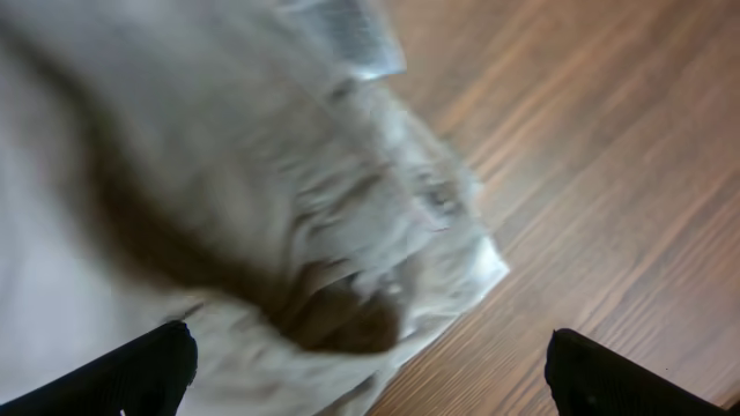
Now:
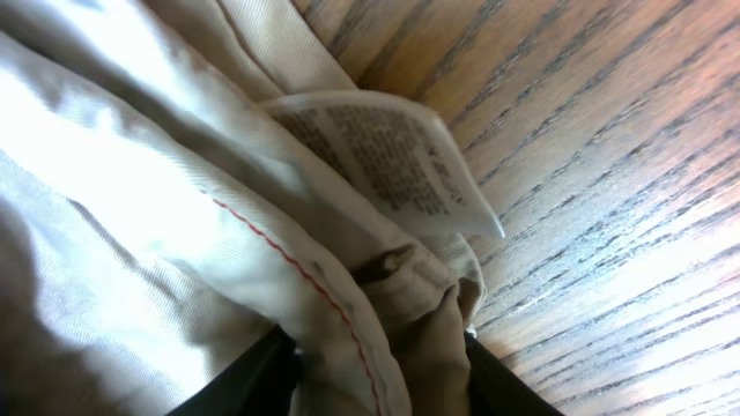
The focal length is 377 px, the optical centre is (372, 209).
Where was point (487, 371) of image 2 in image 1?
on the gripper
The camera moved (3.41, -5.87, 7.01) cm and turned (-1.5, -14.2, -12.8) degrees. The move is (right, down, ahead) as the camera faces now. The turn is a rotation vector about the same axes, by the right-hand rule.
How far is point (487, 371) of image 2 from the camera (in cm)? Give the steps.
In image 1: it moves with the camera, so can't triangulate
Depth ≈ 6.8 cm
